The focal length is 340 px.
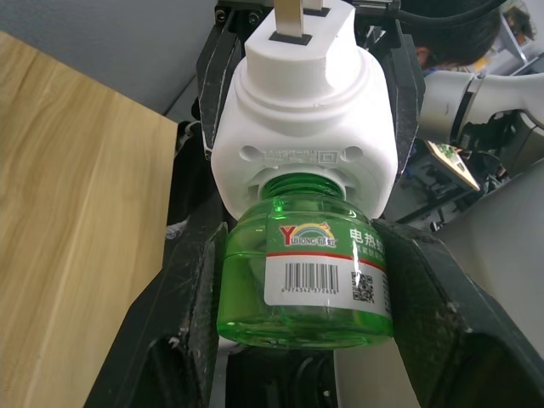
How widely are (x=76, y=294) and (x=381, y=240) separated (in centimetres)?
32.8

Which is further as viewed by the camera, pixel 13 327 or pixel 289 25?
pixel 13 327

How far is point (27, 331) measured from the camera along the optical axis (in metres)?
0.281

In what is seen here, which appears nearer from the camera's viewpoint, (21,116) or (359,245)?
(359,245)

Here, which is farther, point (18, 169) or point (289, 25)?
point (18, 169)

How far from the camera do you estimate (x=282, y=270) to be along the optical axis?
0.070m

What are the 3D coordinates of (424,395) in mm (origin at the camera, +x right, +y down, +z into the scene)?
(31, 39, 67)

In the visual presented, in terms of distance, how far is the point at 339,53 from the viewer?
3.13 inches

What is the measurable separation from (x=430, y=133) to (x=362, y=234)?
0.278 m

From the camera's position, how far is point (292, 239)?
0.073m

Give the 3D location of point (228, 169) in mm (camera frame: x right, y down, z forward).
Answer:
(-12, -10, 96)

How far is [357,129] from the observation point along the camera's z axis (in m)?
0.084

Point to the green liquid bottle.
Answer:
[311,285]

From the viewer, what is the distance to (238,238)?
0.261 feet

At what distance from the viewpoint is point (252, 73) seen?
0.082m

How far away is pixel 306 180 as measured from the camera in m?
0.091

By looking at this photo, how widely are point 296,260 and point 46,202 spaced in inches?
14.19
